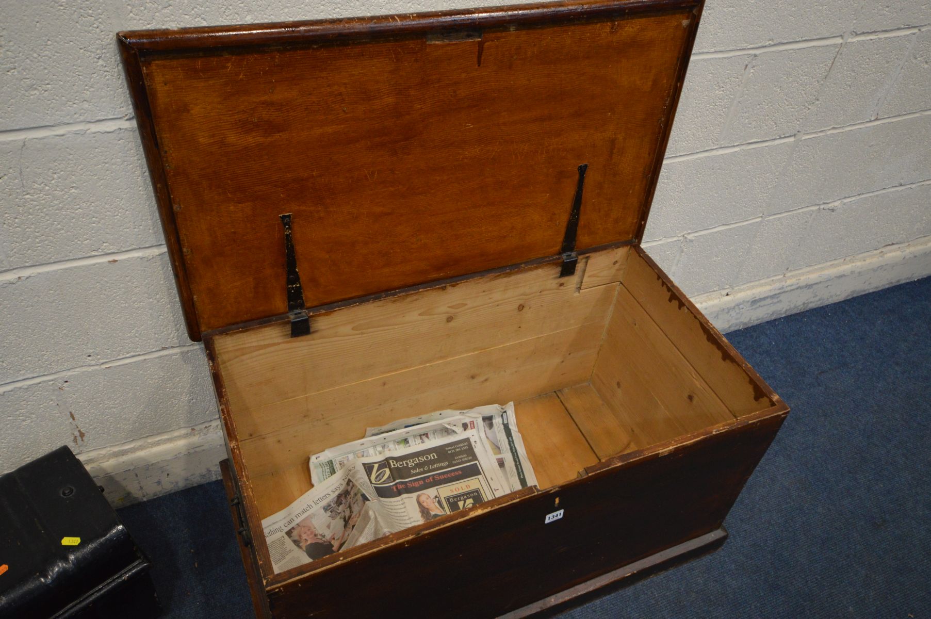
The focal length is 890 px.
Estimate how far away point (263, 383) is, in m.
1.695
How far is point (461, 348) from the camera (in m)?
1.879
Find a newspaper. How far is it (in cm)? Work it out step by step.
Position in the image: (399, 481)
Edges: (265, 536), (519, 432)
Size in pixels = √((519 − 265)² + (536 − 432)²) = 274 px
True size ≈ 55.9 cm
Distance = focal length × true size / size in pixels = 890 × 55.9 / 274 = 181.6 cm
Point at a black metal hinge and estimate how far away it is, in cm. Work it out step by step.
Position in the image: (294, 285)
Edges: (285, 213), (300, 335)
Size in pixels = √((300 − 285)² + (335 − 213)²) = 123 px
True size ≈ 22.2 cm
Distance = focal length × true size / size in pixels = 890 × 22.2 / 123 = 160.6 cm
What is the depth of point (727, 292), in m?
2.293
